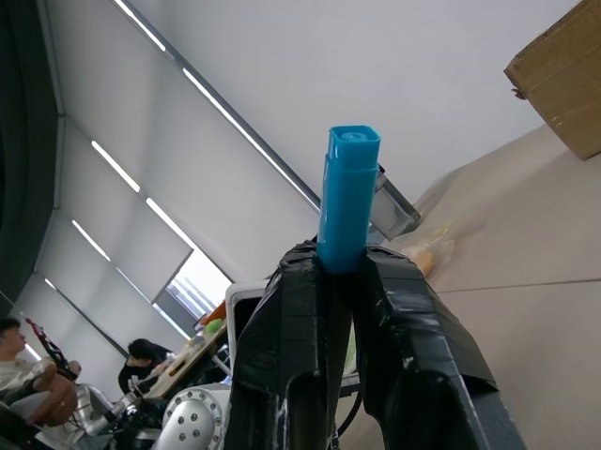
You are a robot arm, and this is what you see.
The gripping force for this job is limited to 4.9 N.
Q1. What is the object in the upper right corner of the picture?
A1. A cardboard box

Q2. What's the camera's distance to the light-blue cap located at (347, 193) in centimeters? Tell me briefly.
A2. Estimated at 7.6 centimeters.

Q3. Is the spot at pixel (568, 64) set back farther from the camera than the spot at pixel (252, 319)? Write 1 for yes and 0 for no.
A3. 1

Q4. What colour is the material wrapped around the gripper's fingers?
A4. The material wrapped around the gripper's fingers is black.

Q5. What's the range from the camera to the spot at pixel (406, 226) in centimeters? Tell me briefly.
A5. It's 70.5 centimeters away.

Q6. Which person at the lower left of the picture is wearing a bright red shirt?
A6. Neither person is wearing a bright red shirt; one wears a light-coloured top and the other wears dark clothing.

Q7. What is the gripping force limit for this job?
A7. 4.9 N

